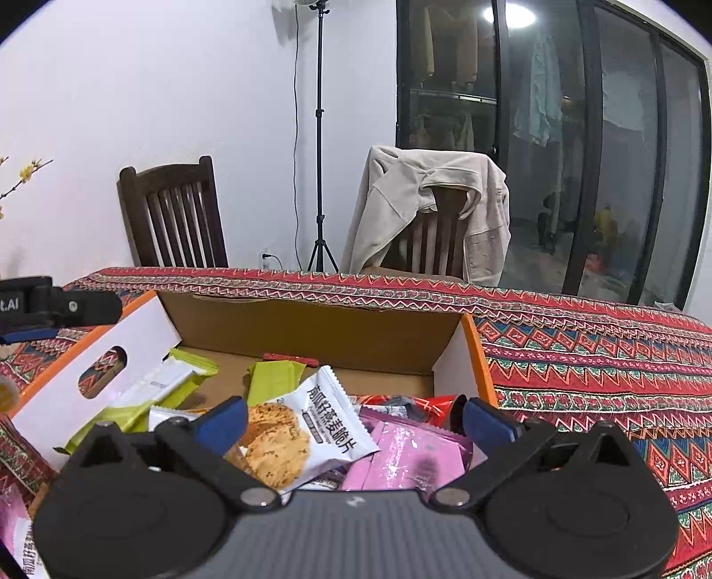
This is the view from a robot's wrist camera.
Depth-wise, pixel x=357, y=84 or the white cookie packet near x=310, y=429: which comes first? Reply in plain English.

That's the white cookie packet near x=310, y=429.

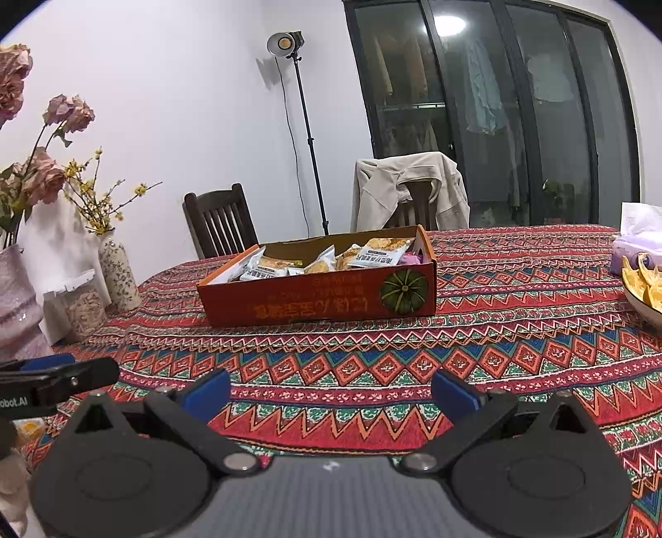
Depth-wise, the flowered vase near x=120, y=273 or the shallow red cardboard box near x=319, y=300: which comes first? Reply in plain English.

That's the shallow red cardboard box.

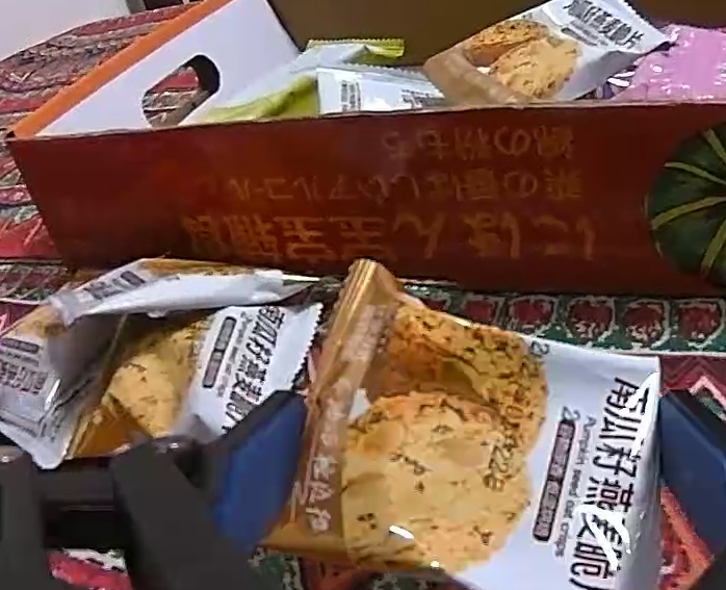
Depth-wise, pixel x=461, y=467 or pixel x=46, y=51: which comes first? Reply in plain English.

That's pixel x=461, y=467.

